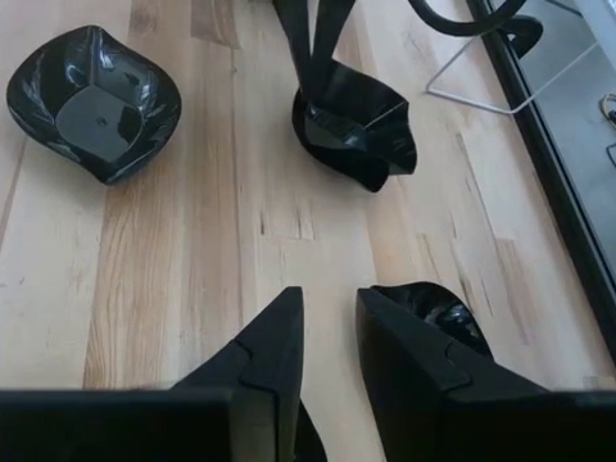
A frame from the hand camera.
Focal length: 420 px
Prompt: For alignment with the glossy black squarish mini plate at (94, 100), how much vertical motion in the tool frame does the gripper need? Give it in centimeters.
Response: up by 4

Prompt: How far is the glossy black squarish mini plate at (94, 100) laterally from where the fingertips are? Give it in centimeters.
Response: left by 13

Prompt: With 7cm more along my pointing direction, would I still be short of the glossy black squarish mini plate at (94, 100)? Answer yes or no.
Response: yes

